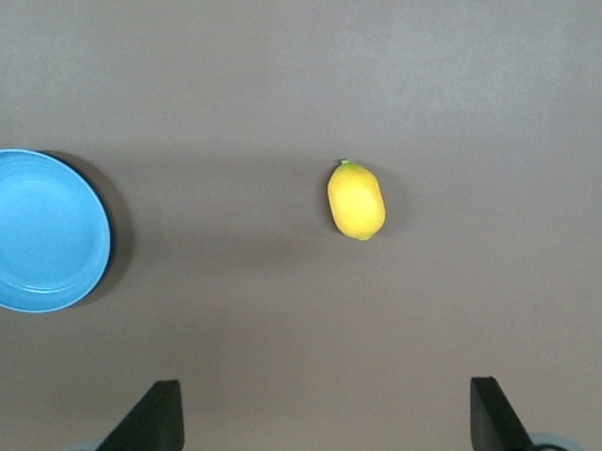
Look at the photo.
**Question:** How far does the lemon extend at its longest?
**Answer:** Looks like 9.1 centimetres.

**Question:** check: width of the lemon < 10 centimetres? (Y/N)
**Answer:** Y

